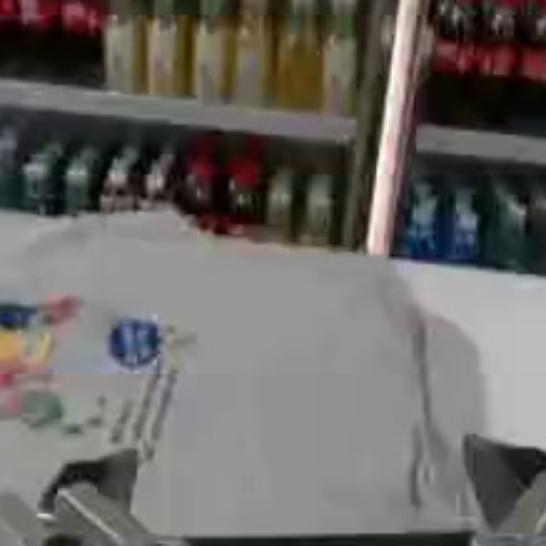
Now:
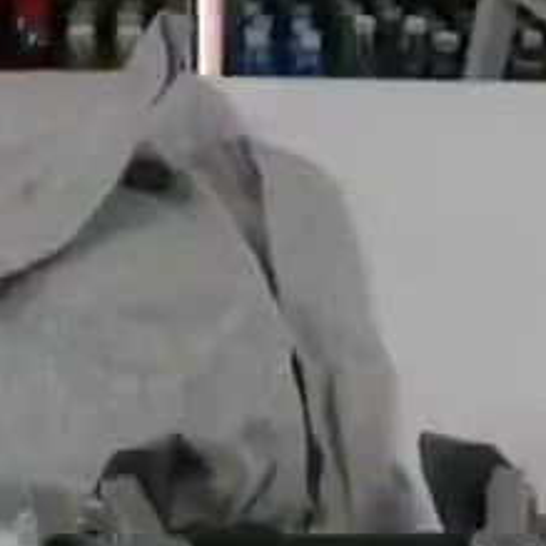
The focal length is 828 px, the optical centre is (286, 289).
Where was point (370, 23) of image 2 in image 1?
[522, 213]
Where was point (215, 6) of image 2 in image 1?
[391, 187]
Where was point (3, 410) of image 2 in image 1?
[274, 445]
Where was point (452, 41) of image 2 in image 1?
out of view
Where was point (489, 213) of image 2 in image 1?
out of view
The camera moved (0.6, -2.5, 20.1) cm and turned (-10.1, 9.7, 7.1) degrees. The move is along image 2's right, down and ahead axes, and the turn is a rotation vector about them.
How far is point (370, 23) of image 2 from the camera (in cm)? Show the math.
In image 1: (522, 213)
Lens distortion: small
Corrected for the turn = (522, 213) rotated by (10.1, -9.7, -7.1) degrees = (361, 46)
Disparity in y = 46 - 23 = 23 px
Pixels from centre = 46 - 289 = -243 px
Depth = (focal length * move down - pixels from centre * move ahead) / disparity = (828 * (-2.5) - (-243) * 20.1) / 23 = (-2070 - (-4884.3)) / 23 = 2814.3 / 23 = 122.4 cm
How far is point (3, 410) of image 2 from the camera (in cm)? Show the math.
In image 1: (274, 445)
Lens distortion: small
Corrected for the turn = (274, 445) rotated by (10.1, -9.7, -7.1) degrees = (144, 307)
Disparity in x = 144 - 3 = 141 px
Pixels from centre = 144 - 286 = -142 px
Depth = (focal length * move right - pixels from centre * move ahead) / disparity = (828 * 0.6 - (-142) * 20.1) / 141 = (496.8 - (-2854.2)) / 141 = 3351 / 141 = 23.8 cm
